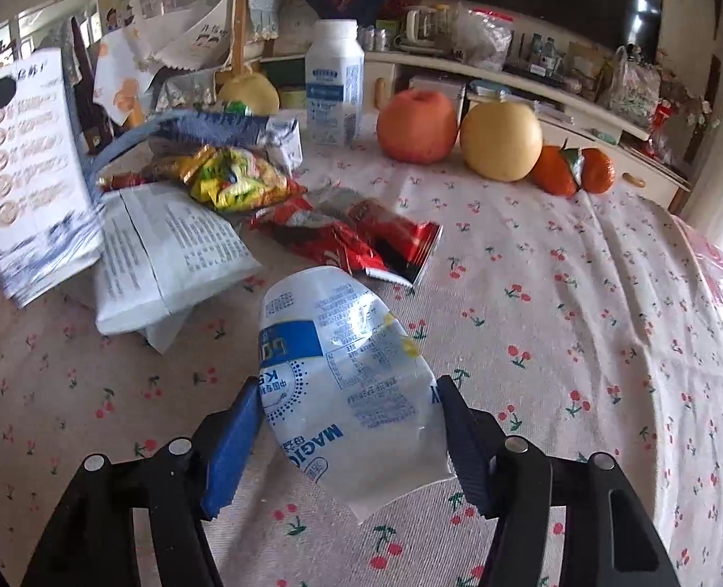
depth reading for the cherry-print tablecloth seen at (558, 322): 164 mm
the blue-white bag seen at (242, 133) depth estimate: 207 mm
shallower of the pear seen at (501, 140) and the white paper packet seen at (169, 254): the white paper packet
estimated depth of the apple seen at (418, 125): 245 mm
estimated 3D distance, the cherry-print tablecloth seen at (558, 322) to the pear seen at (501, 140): 166 mm
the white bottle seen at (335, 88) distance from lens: 259 mm
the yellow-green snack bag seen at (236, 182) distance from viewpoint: 178 mm
